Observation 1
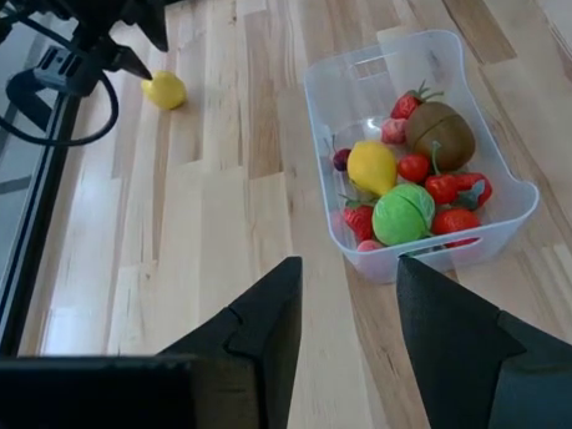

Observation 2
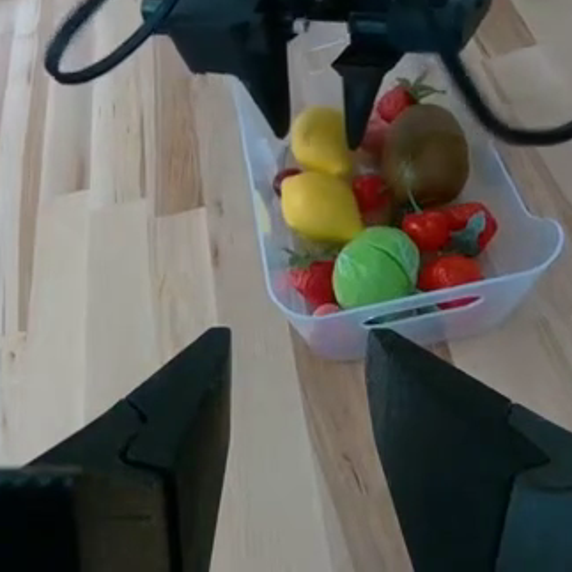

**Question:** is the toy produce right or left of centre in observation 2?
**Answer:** right

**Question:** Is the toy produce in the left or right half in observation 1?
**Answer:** right

